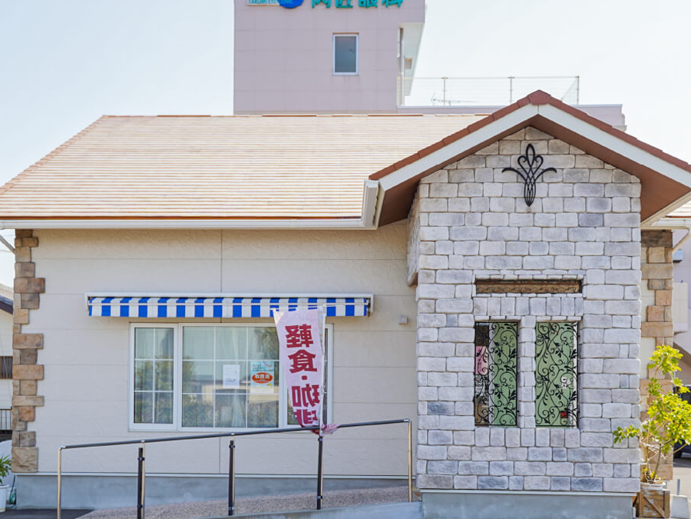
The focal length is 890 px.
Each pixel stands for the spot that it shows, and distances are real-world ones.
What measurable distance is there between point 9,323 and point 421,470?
19387 mm

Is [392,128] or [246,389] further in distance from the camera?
[392,128]

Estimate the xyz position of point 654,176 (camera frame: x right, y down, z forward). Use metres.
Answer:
(3.24, -0.87, 9.40)

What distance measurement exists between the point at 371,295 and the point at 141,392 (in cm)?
327

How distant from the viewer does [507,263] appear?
31.4ft

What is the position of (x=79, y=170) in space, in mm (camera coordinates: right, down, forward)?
(-3969, -1329, 13268)

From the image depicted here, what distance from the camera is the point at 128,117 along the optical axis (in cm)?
1672

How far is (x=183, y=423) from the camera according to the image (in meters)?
11.6

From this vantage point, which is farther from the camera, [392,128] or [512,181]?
[392,128]

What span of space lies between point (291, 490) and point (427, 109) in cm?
1868

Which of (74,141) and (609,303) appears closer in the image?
(609,303)

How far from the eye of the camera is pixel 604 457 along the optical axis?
9.39 m

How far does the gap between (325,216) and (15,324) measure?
428 centimetres

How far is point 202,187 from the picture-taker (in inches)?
492

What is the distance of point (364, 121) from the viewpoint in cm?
1645

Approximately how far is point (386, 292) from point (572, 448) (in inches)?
128

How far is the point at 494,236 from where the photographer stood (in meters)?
9.60

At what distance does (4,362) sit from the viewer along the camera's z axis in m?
25.2

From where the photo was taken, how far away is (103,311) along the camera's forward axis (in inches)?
443

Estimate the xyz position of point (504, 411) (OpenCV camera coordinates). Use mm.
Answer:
(1699, 1629, 9623)

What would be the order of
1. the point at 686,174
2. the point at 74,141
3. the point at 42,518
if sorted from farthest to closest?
1. the point at 74,141
2. the point at 42,518
3. the point at 686,174

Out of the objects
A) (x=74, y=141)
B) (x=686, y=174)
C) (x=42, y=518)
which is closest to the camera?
(x=686, y=174)

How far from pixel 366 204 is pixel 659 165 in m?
3.15
